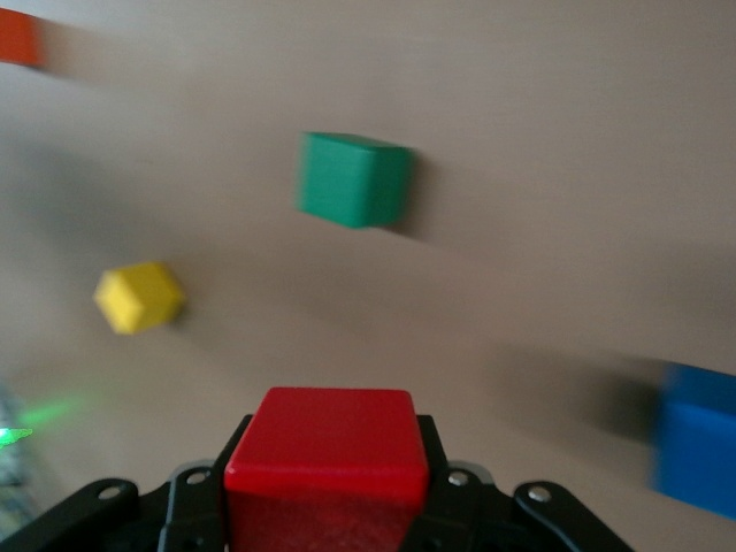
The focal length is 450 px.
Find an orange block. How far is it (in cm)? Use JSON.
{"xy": [18, 33], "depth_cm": 47.0}
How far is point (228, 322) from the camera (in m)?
0.420
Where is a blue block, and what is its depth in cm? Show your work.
Position in the image: (696, 462)
Edges: (695, 368), (695, 504)
Span in the image = 504 - 368 = 136 px
Actual span ≈ 6.3 cm
Distance from the camera = focal length × actual span / span in the image = 450 × 6.3 / 136 = 20.8 cm
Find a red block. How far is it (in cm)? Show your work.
Position in the image: (328, 472)
Edges: (225, 469), (428, 469)
Span in the image = 428 - 225 = 203 px
Actual span ≈ 5.1 cm
Distance from the camera = focal length × actual span / span in the image = 450 × 5.1 / 203 = 11.3 cm
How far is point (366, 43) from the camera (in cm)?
28.2
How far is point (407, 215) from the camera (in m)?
0.294
